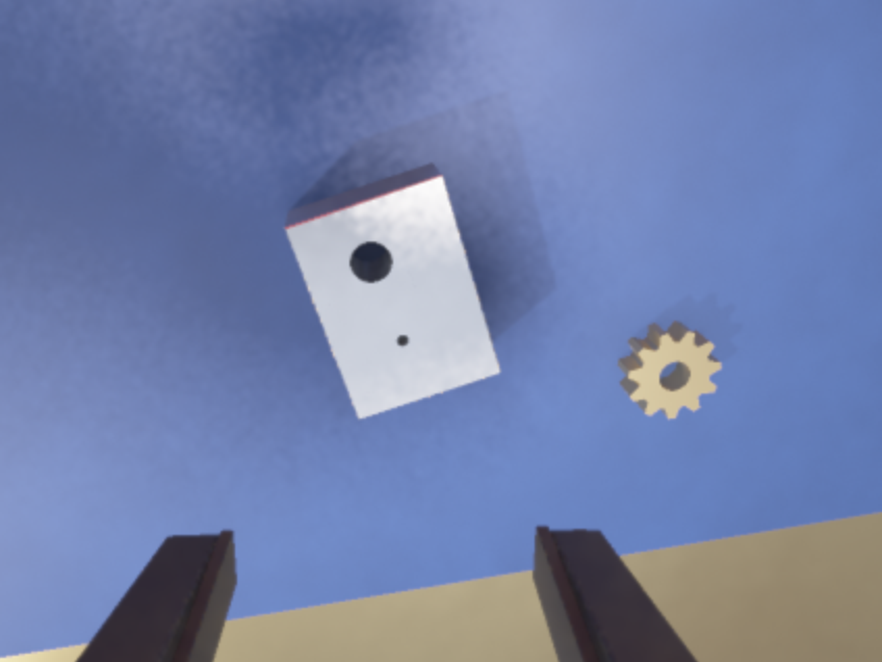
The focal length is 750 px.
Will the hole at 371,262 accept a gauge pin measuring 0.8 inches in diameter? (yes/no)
No
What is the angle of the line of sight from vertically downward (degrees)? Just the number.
23
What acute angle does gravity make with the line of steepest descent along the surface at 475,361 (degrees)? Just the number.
90
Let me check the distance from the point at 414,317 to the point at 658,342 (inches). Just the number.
3.7
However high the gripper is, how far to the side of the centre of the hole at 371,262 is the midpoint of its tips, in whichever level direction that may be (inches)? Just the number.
0.2
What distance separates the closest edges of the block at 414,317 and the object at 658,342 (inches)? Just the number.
2.0
